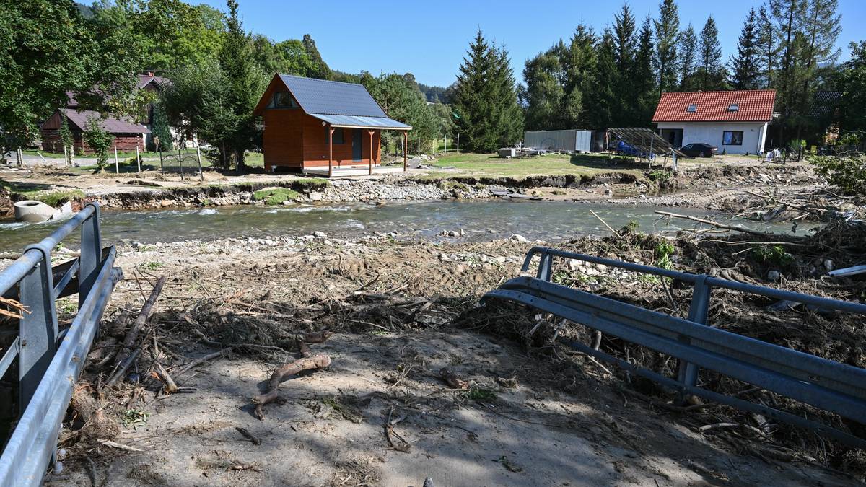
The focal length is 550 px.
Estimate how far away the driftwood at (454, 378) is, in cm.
408.2
